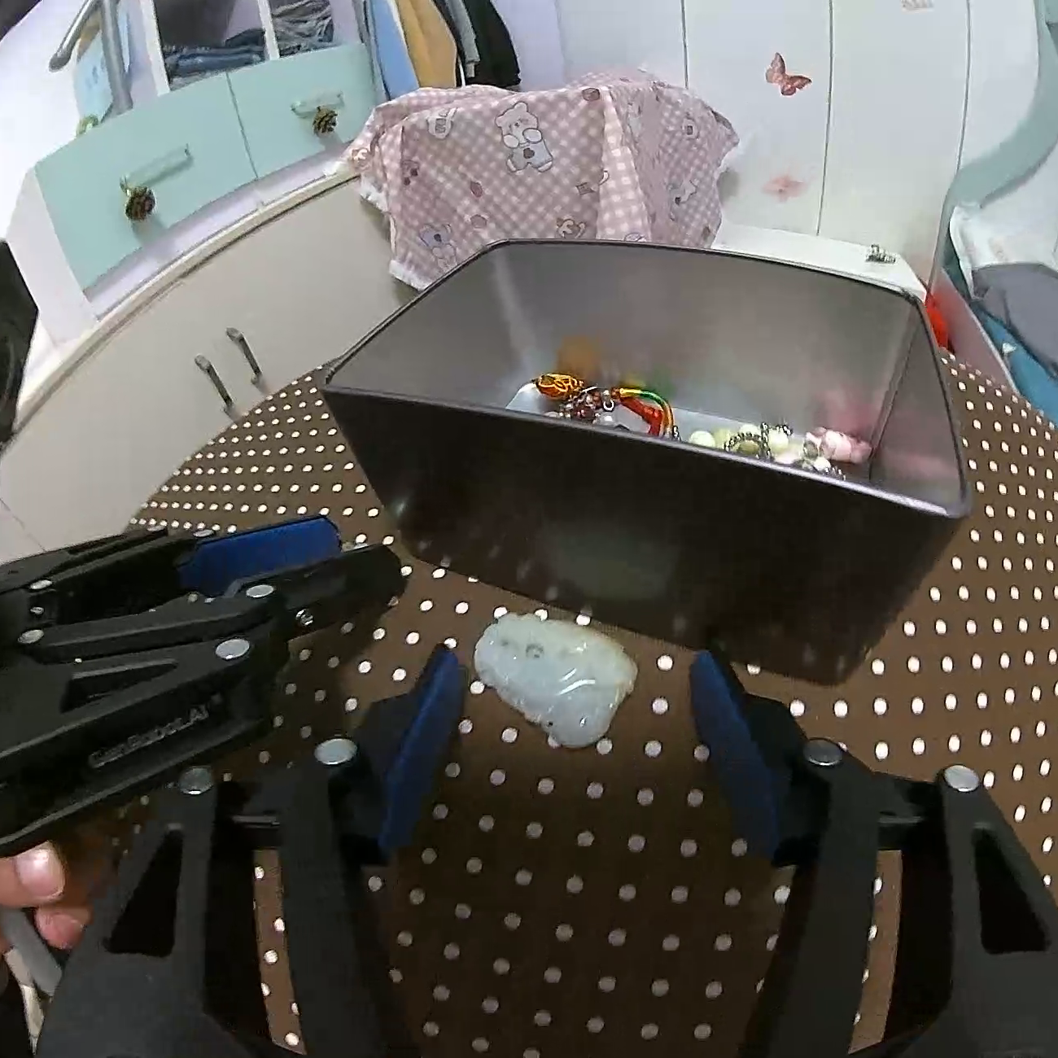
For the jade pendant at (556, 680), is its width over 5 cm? nope
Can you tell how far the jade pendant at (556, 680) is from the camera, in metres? 0.120 m
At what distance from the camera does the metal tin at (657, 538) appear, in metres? 0.098 m
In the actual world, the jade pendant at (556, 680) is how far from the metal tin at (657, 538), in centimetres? 4.7 cm
